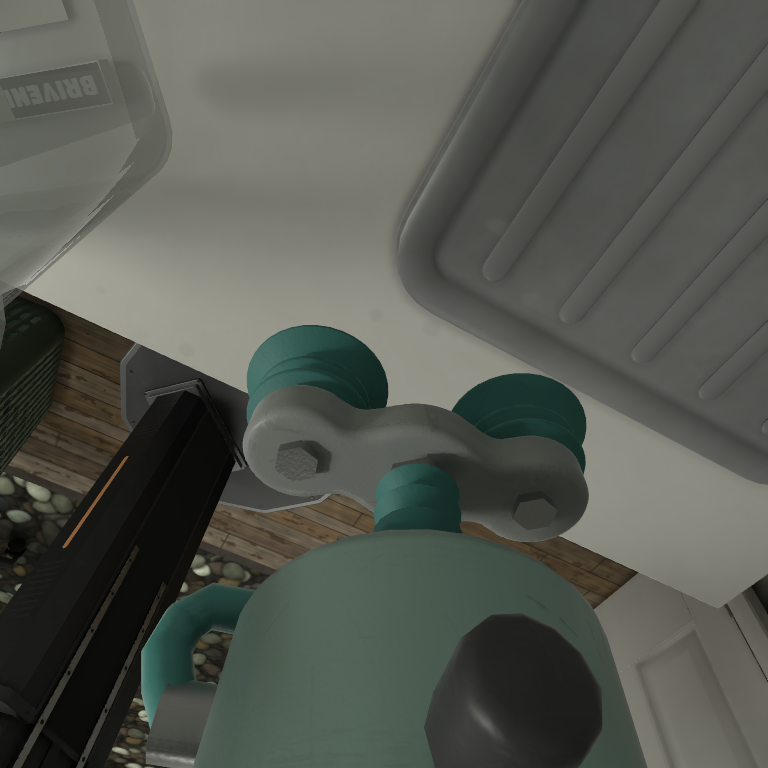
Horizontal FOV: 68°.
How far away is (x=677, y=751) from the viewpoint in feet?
4.624

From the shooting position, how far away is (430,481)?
0.342 feet

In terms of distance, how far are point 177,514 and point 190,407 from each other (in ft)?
0.747

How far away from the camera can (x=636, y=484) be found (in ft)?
1.654

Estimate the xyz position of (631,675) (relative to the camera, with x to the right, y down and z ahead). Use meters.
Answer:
(0.710, 0.837, 1.625)

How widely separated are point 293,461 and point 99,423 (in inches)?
65.90

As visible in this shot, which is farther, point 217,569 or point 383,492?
point 217,569

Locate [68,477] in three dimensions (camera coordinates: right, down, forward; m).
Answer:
(-0.948, 0.281, 1.702)

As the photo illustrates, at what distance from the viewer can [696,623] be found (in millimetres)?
1510

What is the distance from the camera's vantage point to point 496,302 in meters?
0.399

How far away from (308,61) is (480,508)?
325 mm

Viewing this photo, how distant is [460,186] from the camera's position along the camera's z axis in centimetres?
35.5

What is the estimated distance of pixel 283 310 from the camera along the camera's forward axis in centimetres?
43.3

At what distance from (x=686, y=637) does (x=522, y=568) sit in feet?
5.904

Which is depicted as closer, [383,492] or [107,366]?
[383,492]

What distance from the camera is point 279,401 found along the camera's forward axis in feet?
0.353

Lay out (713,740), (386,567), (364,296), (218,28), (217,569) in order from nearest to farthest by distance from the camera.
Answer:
(386,567) < (218,28) < (364,296) < (713,740) < (217,569)

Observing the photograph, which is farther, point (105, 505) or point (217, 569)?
point (217, 569)

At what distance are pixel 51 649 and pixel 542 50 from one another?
0.819 metres

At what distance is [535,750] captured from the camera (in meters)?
0.039

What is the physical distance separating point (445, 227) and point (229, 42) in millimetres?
172

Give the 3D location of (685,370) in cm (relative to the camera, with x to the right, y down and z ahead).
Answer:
(22.3, -1.0, 41.9)

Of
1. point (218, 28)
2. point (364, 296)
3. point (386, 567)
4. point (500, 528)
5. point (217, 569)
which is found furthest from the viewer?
point (217, 569)
